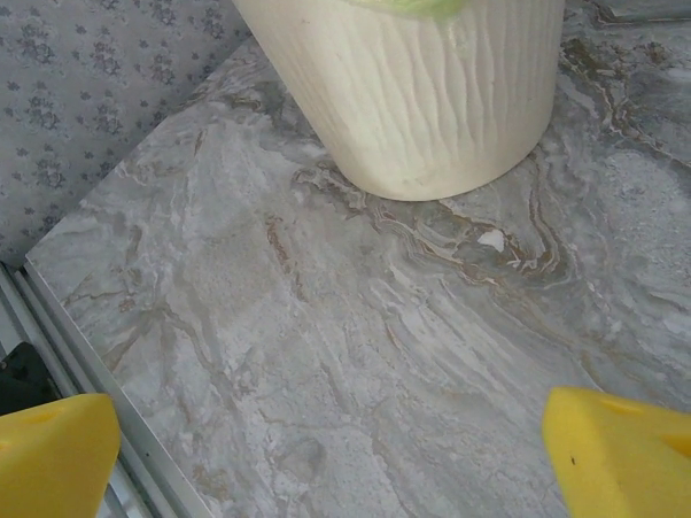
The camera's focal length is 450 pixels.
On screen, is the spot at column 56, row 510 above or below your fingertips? Below.
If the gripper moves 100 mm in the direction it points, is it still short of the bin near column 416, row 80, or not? Yes.
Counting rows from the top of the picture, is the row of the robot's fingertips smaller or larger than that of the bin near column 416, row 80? Larger.
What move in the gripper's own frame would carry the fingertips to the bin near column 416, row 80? Right 57 mm, then up 44 mm, then forward 227 mm.
